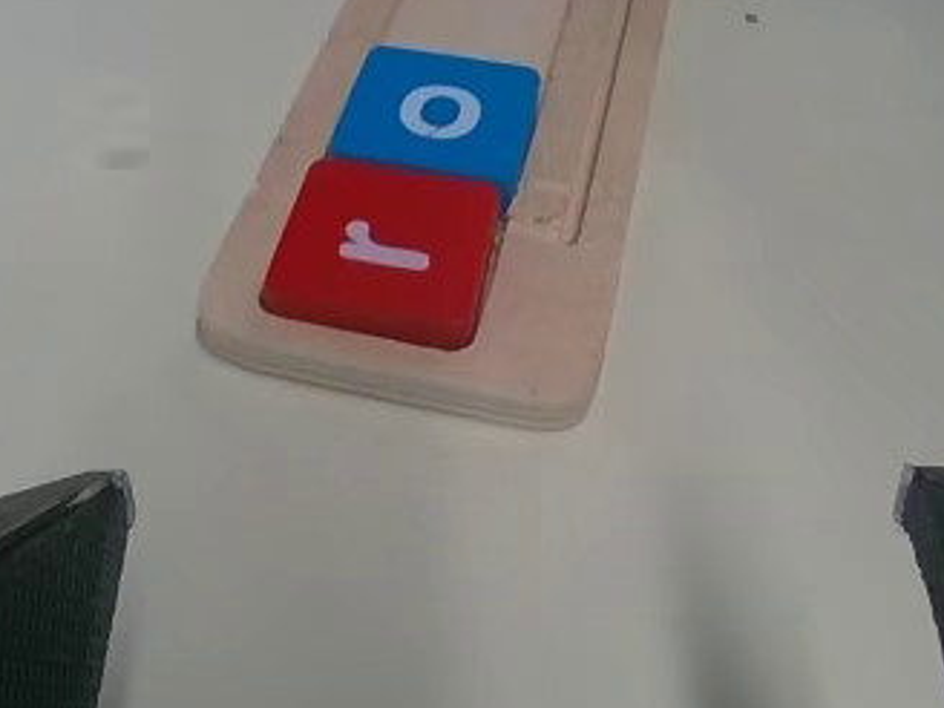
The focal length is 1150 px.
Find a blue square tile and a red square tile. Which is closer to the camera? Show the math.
Blue square tile: pixel (430, 110), depth ≈ 19.1 cm
Red square tile: pixel (384, 248), depth ≈ 17.0 cm
Compare the depths: 17.0 < 19.1
Closer: red square tile
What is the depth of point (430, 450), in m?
0.166
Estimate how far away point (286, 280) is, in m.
0.166
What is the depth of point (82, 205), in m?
0.197
